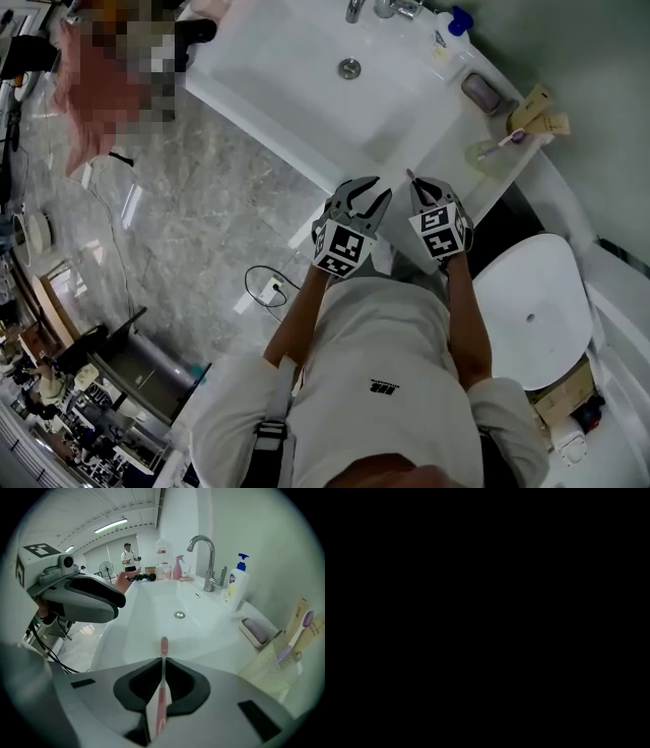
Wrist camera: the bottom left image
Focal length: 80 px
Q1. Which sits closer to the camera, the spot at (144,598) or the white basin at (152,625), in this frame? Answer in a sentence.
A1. The white basin at (152,625) is in front.

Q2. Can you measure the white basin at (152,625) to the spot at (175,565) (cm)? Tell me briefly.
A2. Roughly 55.7 centimeters in a straight line.

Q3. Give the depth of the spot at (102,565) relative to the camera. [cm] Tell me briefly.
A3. Estimated at 288.1 centimeters.

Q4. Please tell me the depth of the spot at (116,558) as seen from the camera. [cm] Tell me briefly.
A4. 322.4 centimeters from the camera.

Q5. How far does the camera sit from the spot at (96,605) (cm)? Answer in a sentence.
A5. I'd estimate 6.5 centimeters.

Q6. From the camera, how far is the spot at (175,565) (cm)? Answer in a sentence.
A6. It's about 58.1 centimeters away.

